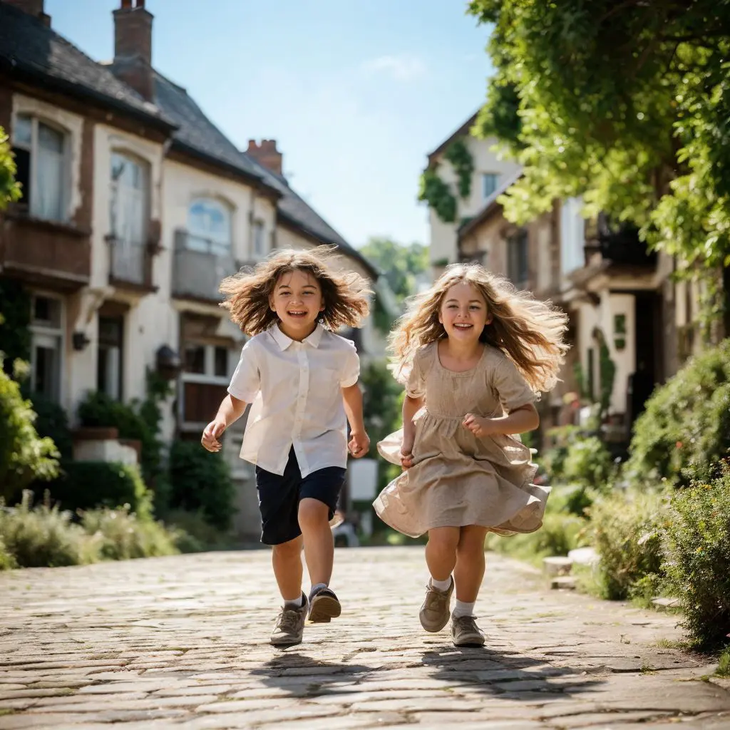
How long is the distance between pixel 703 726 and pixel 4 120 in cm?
1773

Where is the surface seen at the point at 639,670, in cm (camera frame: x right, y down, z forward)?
(110, 123, 473)

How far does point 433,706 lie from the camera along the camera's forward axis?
3973 millimetres

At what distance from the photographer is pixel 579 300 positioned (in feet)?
81.7

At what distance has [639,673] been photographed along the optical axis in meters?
4.67

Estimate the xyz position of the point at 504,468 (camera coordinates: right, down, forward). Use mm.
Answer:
(688, 512, 5809)

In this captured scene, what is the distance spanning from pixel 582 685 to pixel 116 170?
19554 millimetres

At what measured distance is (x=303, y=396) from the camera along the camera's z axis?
5.82 metres

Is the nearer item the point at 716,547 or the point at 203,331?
the point at 716,547

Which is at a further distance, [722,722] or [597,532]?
[597,532]

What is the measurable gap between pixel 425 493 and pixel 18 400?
9.17m

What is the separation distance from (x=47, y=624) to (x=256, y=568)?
5.87 m

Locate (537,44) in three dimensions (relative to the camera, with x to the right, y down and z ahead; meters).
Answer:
(1.68, -3.12, 11.45)

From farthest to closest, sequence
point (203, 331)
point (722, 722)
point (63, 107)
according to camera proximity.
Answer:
point (203, 331)
point (63, 107)
point (722, 722)

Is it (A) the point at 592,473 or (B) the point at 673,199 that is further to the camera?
(A) the point at 592,473

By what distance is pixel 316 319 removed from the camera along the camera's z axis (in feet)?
20.2

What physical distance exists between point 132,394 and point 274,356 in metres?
18.2

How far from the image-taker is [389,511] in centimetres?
593

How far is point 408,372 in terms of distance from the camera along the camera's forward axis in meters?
6.04

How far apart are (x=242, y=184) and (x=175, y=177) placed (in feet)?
7.98

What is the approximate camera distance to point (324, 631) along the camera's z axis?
636 cm

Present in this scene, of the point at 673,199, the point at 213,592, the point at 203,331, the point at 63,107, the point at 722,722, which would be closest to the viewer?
the point at 722,722

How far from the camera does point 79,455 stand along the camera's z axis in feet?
67.1
